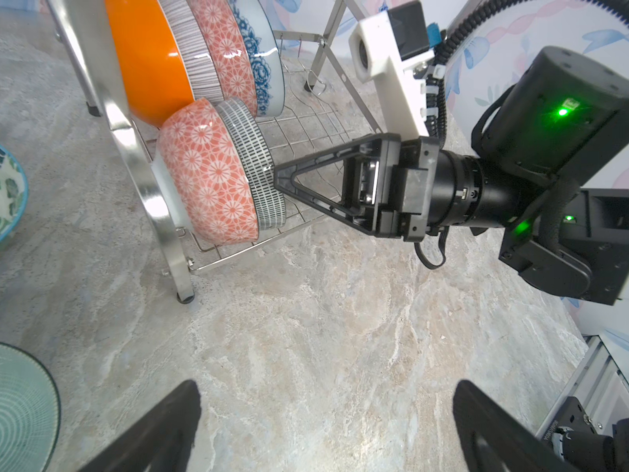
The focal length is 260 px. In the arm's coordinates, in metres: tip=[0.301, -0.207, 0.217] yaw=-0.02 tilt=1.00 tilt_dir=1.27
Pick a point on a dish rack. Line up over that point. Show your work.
Dish rack: at (140, 179)
Spot straight below the gripper: (243, 390)
Gap right in the picture ≈ -0.093 m
Gap up in the picture ≈ 0.103 m
Picture right, in the arm's axes = (cos(yaw), sin(yaw)) = (cos(-0.02), sin(-0.02)) = (1.000, -0.020)
Picture up, in the arm's axes = (-sin(yaw), cos(yaw)) = (0.020, 1.000)
Move = gap right * picture right + gap up * picture up = -0.093 * (1.000, -0.020) + 0.103 * (0.020, 1.000) = (-0.091, 0.105) m
Target = tip + move = (0.301, -0.207) + (-0.091, 0.105) = (0.210, -0.102) m
Distance to move = sqrt((-0.091)^2 + 0.105^2) = 0.139 m
Lined up already (within 0.02 m)? 0.139 >= 0.02, so no
